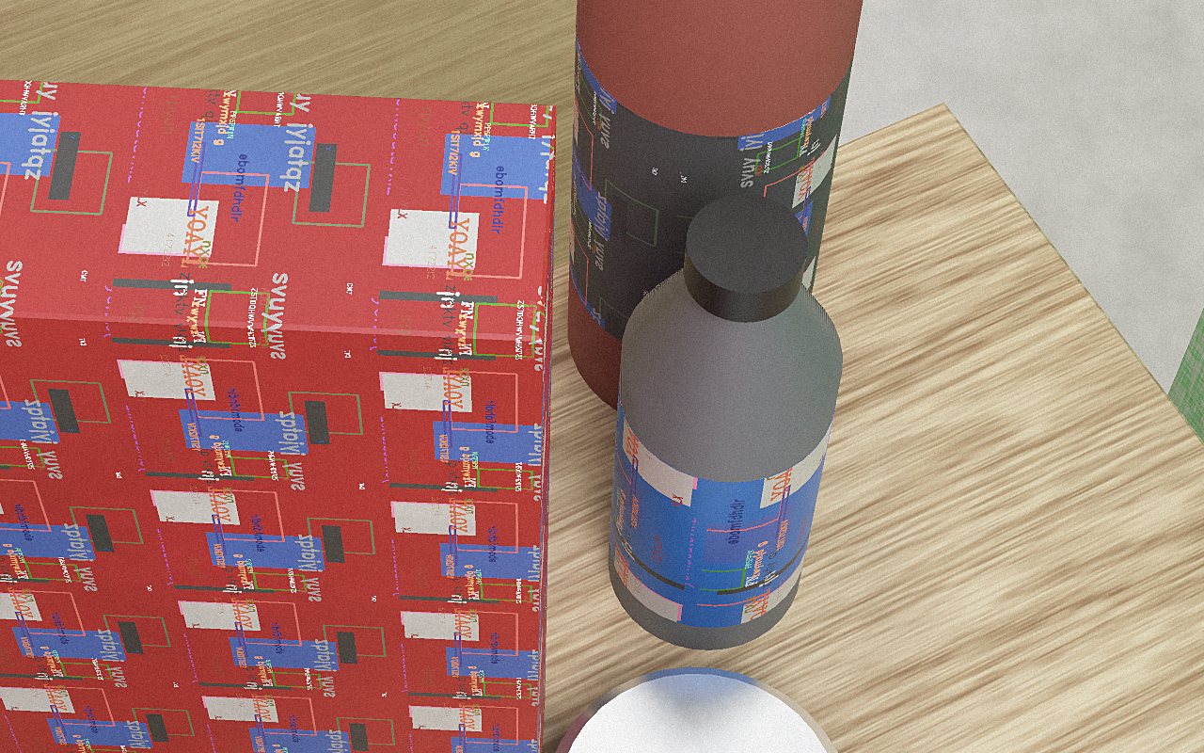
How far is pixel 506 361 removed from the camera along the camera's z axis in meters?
0.474

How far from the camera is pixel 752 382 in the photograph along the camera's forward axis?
63.3 cm

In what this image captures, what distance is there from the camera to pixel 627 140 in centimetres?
67.1

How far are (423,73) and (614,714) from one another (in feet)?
1.661

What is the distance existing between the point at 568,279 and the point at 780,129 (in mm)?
167

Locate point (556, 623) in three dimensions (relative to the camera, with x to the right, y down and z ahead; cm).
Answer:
(-1.4, 7.4, 74.6)

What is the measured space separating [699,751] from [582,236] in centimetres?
15.5

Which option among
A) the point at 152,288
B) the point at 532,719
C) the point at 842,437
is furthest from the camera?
the point at 842,437

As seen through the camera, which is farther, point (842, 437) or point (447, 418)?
point (842, 437)

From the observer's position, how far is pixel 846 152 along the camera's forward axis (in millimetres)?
844

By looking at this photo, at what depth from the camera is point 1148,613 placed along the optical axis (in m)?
0.753

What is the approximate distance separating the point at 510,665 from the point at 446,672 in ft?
0.052

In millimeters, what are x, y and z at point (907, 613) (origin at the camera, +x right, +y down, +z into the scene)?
(92, 71, 751)

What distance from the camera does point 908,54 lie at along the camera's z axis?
2.037 meters

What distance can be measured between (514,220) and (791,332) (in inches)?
6.51

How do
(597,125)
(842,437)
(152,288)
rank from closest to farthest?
1. (152,288)
2. (597,125)
3. (842,437)

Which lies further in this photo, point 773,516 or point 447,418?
point 773,516

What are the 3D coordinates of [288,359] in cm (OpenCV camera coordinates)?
(-6.0, -0.3, 47.6)

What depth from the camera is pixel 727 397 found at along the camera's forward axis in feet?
2.085

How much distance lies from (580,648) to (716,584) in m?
0.056

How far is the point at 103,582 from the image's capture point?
1.827 ft

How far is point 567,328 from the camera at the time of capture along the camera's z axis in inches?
31.58
